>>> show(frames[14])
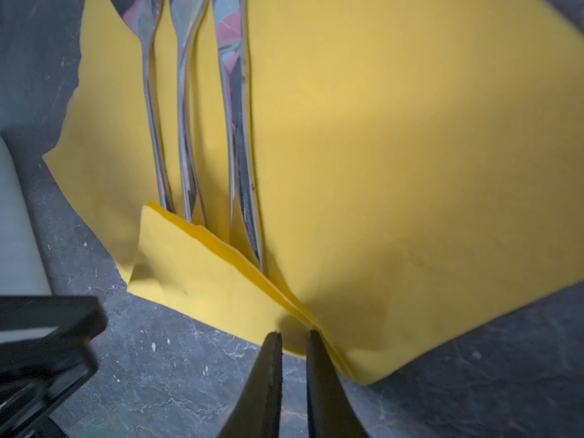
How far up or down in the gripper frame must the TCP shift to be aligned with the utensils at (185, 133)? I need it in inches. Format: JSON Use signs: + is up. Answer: {"up_in": 2.7}
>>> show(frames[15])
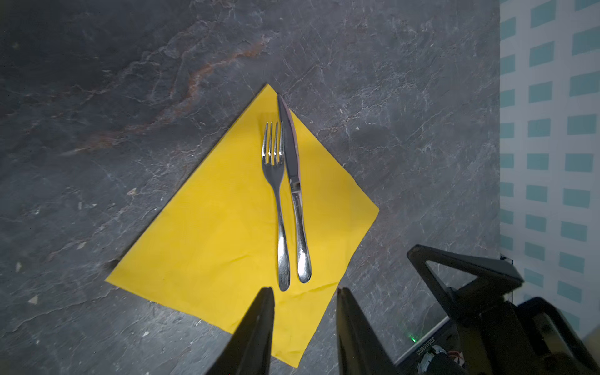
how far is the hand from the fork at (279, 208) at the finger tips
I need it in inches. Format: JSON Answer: {"result_in": 5.0}
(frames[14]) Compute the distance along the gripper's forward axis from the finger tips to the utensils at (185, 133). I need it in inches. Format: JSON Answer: {"result_in": 1.9}
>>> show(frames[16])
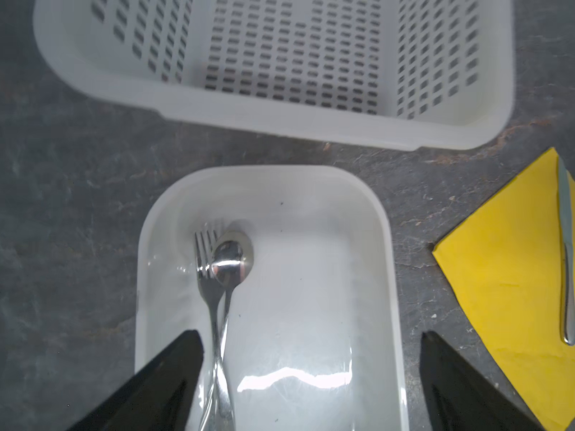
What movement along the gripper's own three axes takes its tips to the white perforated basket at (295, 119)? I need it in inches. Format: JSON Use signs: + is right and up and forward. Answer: {"right_in": -0.2, "up_in": 2.7, "forward_in": 2.9}
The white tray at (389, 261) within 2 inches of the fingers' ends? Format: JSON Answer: {"result": false}
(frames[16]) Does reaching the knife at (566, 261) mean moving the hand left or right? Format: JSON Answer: {"result": "right"}
